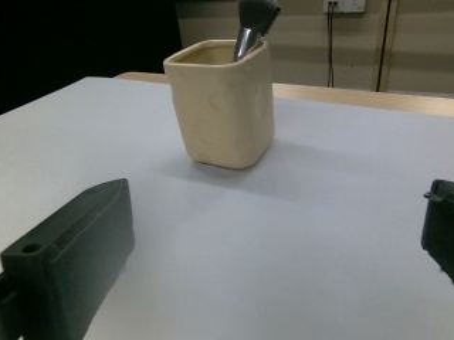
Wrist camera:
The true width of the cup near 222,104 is 9.3 cm.
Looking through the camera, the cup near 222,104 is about 26.4 cm away.
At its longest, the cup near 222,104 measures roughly 13.0 cm.
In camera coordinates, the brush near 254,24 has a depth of 27.4 cm.
